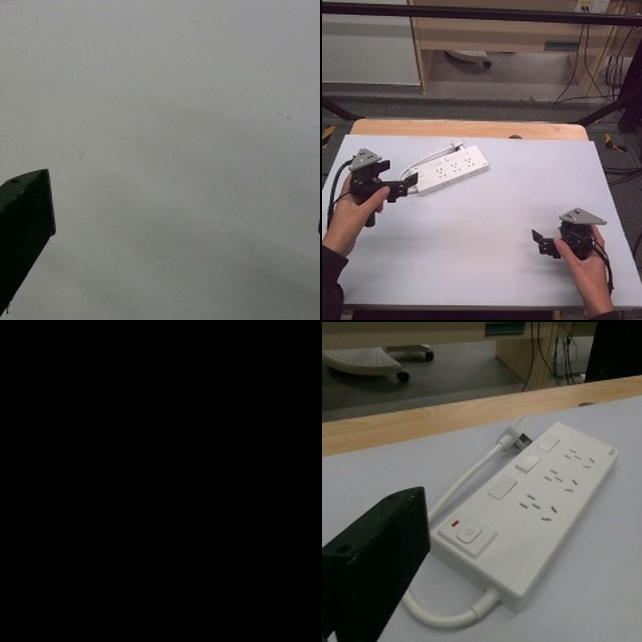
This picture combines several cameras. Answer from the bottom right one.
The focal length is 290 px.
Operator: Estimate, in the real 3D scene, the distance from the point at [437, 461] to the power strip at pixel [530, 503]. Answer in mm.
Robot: Roughly 122 millimetres
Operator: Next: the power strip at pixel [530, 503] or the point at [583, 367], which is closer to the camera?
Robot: The power strip at pixel [530, 503]
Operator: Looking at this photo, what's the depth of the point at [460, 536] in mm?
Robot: Roughly 225 millimetres
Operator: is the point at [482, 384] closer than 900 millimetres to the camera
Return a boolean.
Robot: False
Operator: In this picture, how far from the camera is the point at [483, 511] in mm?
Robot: Roughly 246 millimetres
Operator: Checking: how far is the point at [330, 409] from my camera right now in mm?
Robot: Roughly 1539 millimetres
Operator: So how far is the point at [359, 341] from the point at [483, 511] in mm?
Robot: Roughly 1283 millimetres
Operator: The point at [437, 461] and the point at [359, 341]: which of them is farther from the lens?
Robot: The point at [359, 341]
